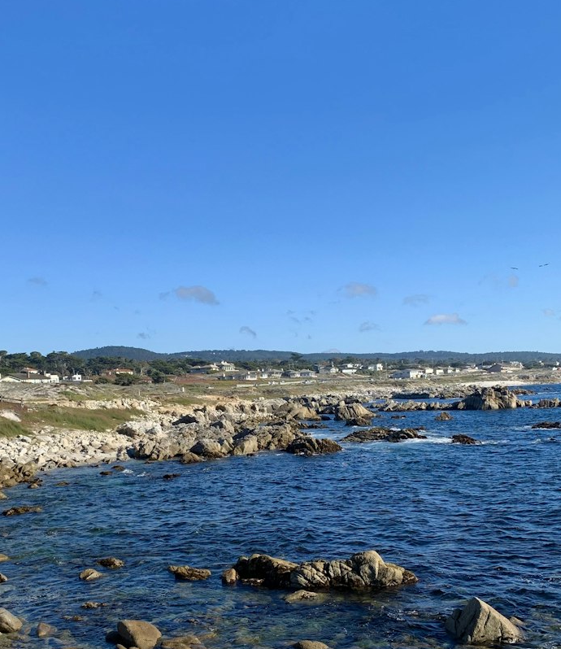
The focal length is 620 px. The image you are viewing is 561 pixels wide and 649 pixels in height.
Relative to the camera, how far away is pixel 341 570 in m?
20.2

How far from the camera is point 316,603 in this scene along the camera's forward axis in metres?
18.6

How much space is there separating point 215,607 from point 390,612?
513cm

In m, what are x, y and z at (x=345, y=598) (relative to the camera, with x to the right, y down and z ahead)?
(2.02, 8.52, 19.06)

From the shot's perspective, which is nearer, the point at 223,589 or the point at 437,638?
the point at 437,638

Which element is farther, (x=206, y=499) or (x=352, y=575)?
(x=206, y=499)

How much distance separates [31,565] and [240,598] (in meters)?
8.90

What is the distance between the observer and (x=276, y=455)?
55942 mm

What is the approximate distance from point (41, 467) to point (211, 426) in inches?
1061

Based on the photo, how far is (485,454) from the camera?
53.0m

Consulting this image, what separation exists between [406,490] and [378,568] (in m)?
17.7

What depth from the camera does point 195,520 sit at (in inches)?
1192

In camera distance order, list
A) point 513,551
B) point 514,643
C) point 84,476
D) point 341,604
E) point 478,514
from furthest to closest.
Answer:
point 84,476 > point 478,514 > point 513,551 > point 341,604 > point 514,643

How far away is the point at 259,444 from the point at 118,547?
1369 inches

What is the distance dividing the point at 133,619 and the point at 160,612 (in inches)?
36.7

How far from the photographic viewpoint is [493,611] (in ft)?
52.2

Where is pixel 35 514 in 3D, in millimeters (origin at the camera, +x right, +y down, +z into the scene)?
(-12723, 9905, 31057)

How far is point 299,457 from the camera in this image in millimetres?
53811

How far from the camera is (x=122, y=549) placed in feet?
81.7

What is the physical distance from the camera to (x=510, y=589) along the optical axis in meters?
19.6

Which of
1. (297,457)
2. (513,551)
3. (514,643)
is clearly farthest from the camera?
(297,457)

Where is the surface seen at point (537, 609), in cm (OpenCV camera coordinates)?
(730, 818, 1793)

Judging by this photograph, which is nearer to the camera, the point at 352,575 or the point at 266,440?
the point at 352,575
